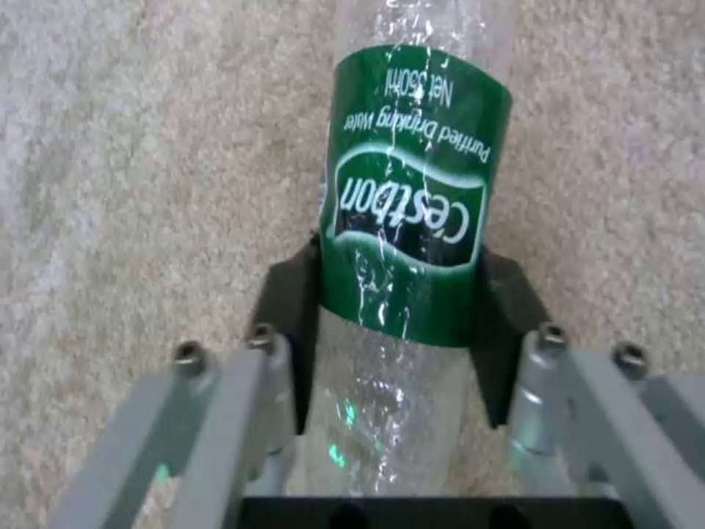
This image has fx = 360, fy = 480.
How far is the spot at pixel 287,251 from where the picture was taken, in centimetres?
The photo places the spot at pixel 287,251 at a depth of 15.0 centimetres.
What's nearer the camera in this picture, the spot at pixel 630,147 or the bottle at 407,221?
Out of the spot at pixel 630,147 and the bottle at 407,221, closest to the camera is the bottle at 407,221.
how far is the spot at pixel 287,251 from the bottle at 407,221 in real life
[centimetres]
The 3D distance between the bottle at 407,221 and the spot at pixel 287,251 comes to 6.9 centimetres.
